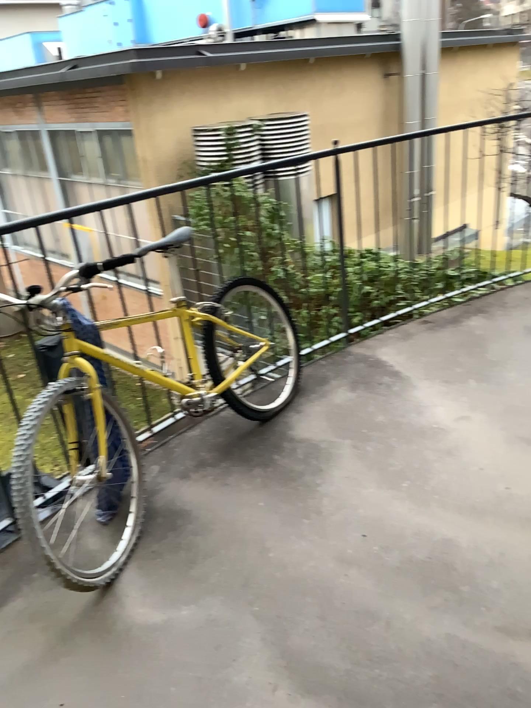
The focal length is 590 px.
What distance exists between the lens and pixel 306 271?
2982 millimetres

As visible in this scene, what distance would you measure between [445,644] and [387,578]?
0.82 ft

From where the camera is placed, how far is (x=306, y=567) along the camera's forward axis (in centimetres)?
179

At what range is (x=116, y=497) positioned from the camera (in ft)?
6.96

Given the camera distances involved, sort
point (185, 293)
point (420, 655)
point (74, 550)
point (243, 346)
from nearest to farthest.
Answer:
point (420, 655) < point (74, 550) < point (185, 293) < point (243, 346)

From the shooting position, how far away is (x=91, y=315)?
1.98 meters

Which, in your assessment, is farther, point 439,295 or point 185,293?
point 439,295

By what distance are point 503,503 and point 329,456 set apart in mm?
646

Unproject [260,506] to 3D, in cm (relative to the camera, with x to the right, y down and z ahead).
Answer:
(-2, 56, 206)

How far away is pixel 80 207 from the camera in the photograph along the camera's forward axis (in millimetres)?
2023

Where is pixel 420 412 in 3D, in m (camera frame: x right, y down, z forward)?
(0.67, 0.28, 2.52)

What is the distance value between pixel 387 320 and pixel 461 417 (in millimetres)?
995

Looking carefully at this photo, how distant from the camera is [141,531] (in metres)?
2.00

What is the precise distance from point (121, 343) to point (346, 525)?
100cm

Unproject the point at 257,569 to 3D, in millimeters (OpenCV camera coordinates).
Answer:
(-22, 683, 1794)

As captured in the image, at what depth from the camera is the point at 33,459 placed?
2.13m

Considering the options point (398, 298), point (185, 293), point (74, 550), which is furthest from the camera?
point (398, 298)

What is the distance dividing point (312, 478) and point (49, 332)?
41.8 inches

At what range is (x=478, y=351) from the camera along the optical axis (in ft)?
9.76

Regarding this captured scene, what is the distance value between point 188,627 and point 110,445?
27.7 inches

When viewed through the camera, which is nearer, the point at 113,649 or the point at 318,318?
the point at 113,649

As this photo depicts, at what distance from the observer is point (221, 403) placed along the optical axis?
2652mm

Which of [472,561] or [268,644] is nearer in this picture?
[268,644]
